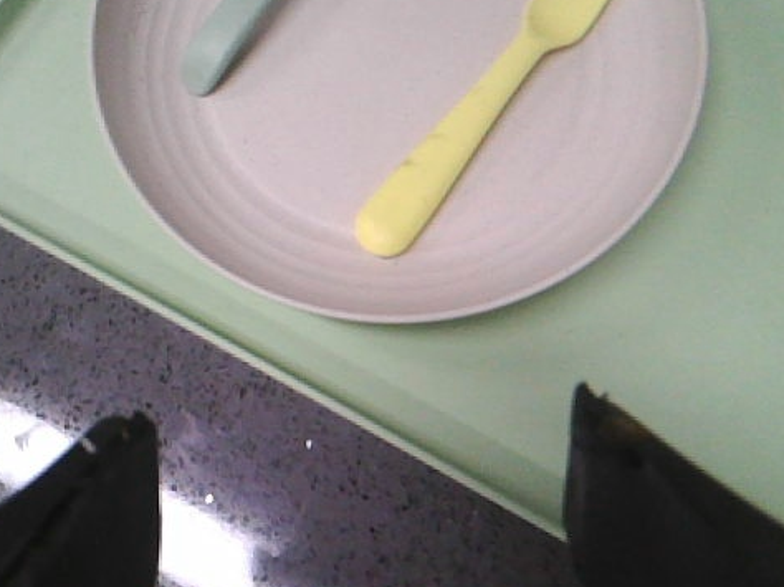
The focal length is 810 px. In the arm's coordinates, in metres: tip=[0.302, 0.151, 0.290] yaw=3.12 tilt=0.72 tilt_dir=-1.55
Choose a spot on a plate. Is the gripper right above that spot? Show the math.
Plate: pixel (267, 217)
Where the gripper would land: (385, 519)
Offset right in the picture ≈ -0.040 m
Offset up in the picture ≈ 0.108 m
Picture right, in the arm's axes = (cos(yaw), sin(yaw)) = (cos(3.12), sin(3.12)) = (-1.000, 0.022)
Picture up, in the arm's axes = (-sin(yaw), cos(yaw)) = (-0.022, -1.000)
Move = offset right × picture right + offset up × picture up = -0.040 × (-1.000, 0.022) + 0.108 × (-0.022, -1.000) = (0.038, -0.109) m
New position = tip + move = (0.302, 0.151) + (0.038, -0.109) = (0.340, 0.042) m
Length of the move = √(0.038² + (-0.109)²) = 0.115 m
Lined up (within 0.02 m)? 0.115 ≥ 0.02, so no
